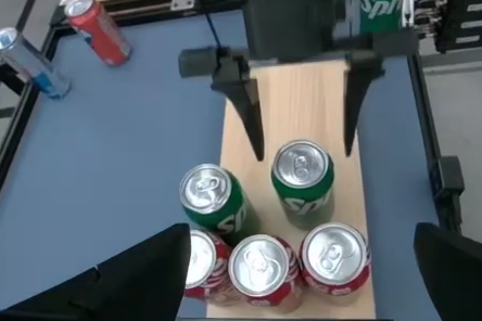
Q1. Does the Coke can at 263,262 surpass 82 millimetres in width? Return a boolean.
A1. False

Q2. The green aluminium soda can at 302,165 is how far from the camera? Roughly is fine. Say it as you would aloud.
A2. Three hundred thirty-nine millimetres

Q3. Please compute the straight-line distance between the green aluminium soda can at 302,165 and the Coke can at 263,262. Roughly is fine. Say it as you would aloud.
A3. Ninety-nine millimetres

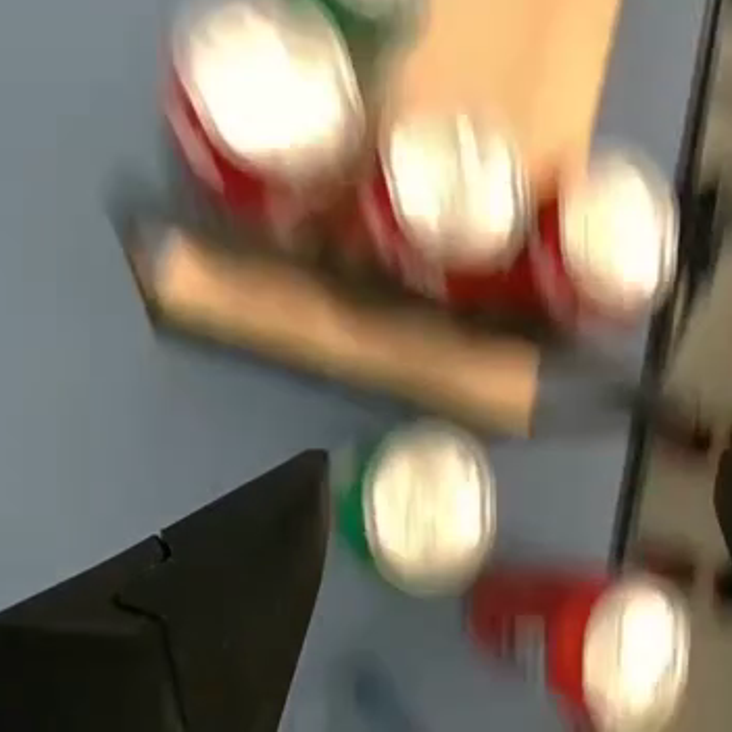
Q4. The green aluminium soda can at 411,478 is how far from the camera? Roughly is fine. Say it as you would aloud.
A4. Two hundred fifty-six millimetres

Q5. Please compute the straight-line distance between the green aluminium soda can at 411,478 and the Coke can at 445,190. Roughly is fine. Say it as you would aloud.
A5. One hundred six millimetres

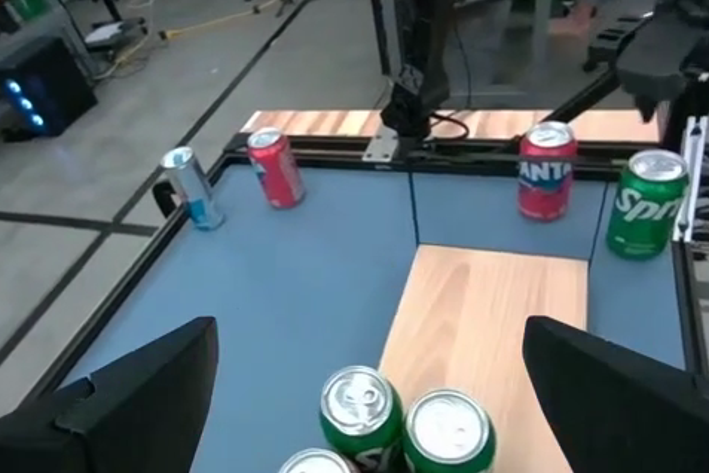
Q6. The green aluminium soda can at 360,405 is how far from the camera? Roughly is fine. Say it as you would aloud.
A6. Three hundred forty-two millimetres

Q7. Please compute the straight-line distance between the slim blue can at 185,176 and the green aluminium soda can at 360,405. Roughly is fine. Say it as you would aloud.
A7. Five hundred seventeen millimetres

